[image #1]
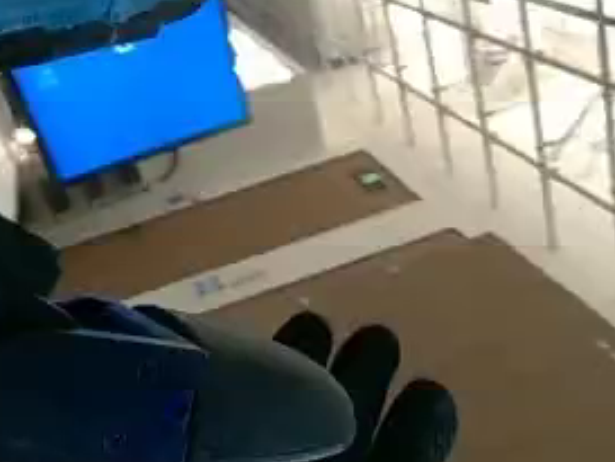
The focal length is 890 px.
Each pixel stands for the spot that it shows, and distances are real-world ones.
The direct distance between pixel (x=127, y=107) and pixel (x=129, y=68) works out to 0.06 m.
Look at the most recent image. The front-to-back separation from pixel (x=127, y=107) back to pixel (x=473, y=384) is 1.58 m.
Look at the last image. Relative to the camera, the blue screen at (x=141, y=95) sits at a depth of 1.34 m.
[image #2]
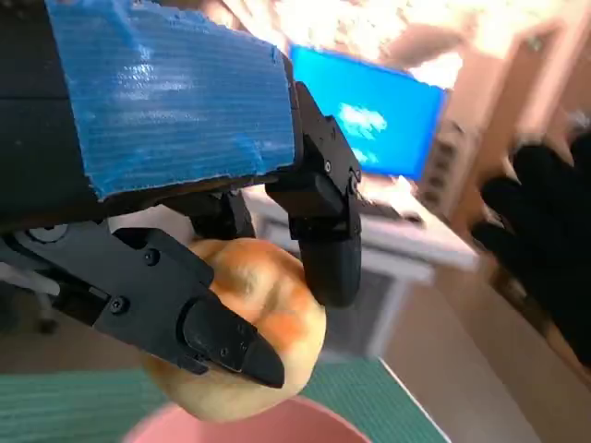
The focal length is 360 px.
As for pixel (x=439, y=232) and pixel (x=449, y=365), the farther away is pixel (x=449, y=365).
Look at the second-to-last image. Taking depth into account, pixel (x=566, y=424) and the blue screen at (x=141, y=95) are 1.87 m apart.
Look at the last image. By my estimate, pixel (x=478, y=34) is 3.40 m from the camera.
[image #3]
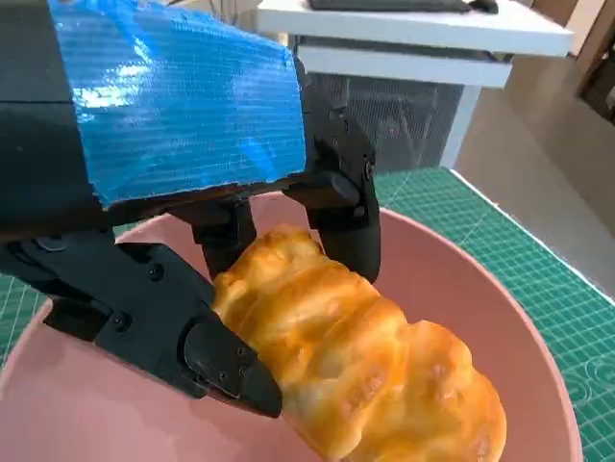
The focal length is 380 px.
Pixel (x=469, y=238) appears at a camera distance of 0.34 m.
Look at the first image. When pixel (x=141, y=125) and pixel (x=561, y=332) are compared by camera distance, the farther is pixel (x=561, y=332).
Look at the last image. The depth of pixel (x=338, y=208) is 0.13 m.
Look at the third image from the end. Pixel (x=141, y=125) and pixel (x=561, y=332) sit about 2.12 m from each other.
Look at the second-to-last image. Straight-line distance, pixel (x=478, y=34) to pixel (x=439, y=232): 3.18 m.
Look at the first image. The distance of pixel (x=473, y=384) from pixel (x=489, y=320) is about 0.34 m.
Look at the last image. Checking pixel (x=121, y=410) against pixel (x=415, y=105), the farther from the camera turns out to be pixel (x=415, y=105).
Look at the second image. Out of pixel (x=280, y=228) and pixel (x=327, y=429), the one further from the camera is pixel (x=280, y=228).
